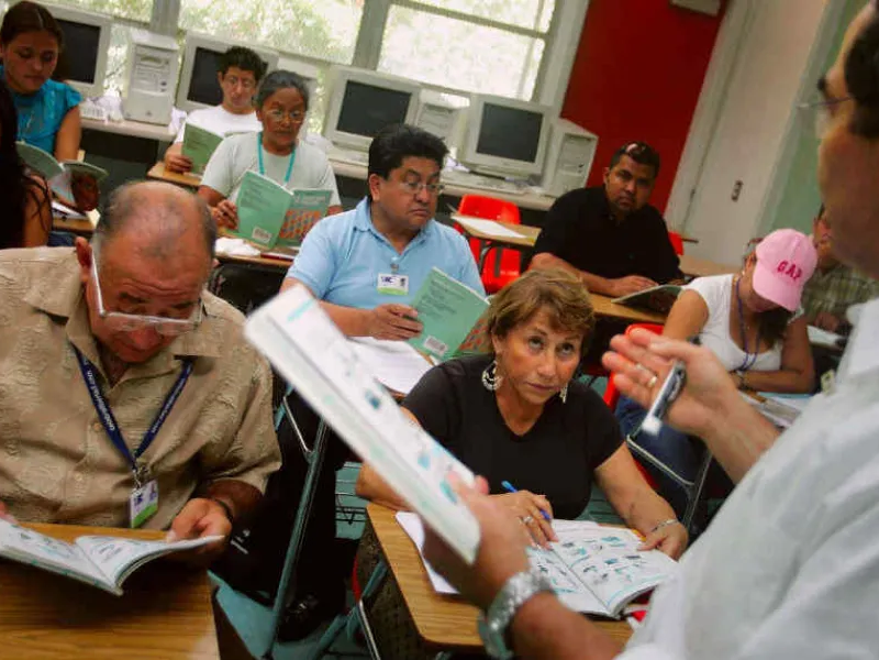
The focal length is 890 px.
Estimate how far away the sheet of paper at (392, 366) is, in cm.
281.2
